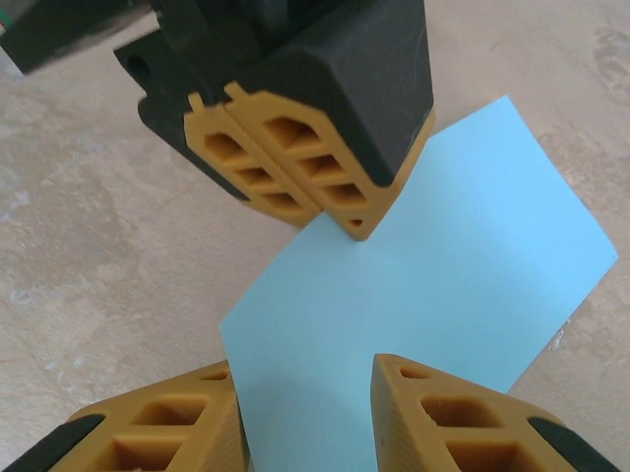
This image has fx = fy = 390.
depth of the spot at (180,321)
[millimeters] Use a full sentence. The spot at (180,321) lies at roughly 137 mm from the camera.
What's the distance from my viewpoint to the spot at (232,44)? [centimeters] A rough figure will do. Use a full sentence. The range from the camera to the spot at (232,44) is 6 cm.
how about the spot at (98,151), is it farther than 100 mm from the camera yes
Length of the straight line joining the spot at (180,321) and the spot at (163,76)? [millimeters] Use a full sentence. Measured point to point, the spot at (180,321) and the spot at (163,76) are 87 mm apart.
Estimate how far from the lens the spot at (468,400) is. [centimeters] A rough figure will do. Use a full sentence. The camera sees the spot at (468,400) at a depth of 7 cm.
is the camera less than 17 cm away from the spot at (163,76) yes
